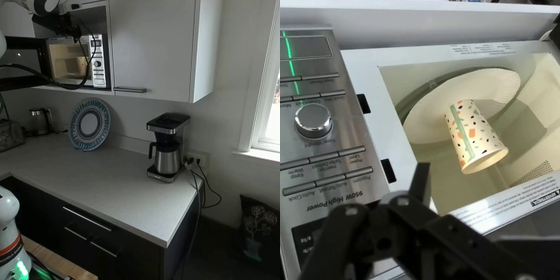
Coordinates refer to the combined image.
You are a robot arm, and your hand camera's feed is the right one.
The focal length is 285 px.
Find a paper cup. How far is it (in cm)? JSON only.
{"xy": [474, 132], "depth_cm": 47.3}
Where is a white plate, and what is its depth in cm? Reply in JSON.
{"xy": [427, 112], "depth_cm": 48.4}
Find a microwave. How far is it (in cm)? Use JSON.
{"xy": [312, 120], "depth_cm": 24.0}
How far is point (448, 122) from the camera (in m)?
0.51
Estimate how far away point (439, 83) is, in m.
0.43
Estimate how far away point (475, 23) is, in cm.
42.8
